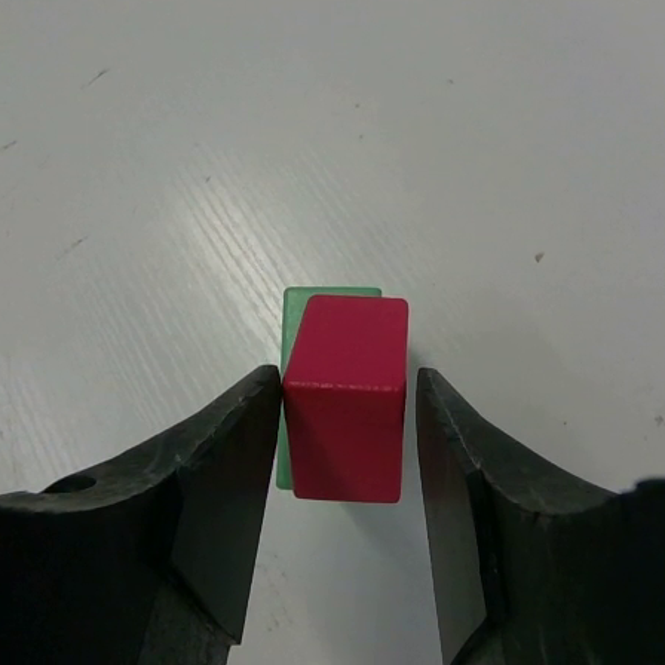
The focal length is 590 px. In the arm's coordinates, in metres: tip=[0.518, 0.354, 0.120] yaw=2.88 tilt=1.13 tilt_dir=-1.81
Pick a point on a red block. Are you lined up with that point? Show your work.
Red block: pixel (346, 373)
Where the gripper would land if lowered straight down: (344, 380)
Error right in the picture ≈ 0.001 m
Error up in the picture ≈ 0.001 m
Picture right, in the arm's axes = (cos(yaw), sin(yaw)) = (cos(2.88), sin(2.88)) = (-0.966, 0.259)
Picture up, in the arm's axes = (-sin(yaw), cos(yaw)) = (-0.259, -0.966)
Move = error right × picture right + error up × picture up = 0.001 × (-0.966, 0.259) + 0.001 × (-0.259, -0.966) = (-0.001, -0.001) m
Goal = tip + move = (0.518, 0.354) + (-0.001, -0.001) = (0.517, 0.353) m
Distance to move = √((-0.001)² + (-0.001)²) = 0.001 m
Lined up (within 0.02 m)? 0.001 < 0.02, so yes
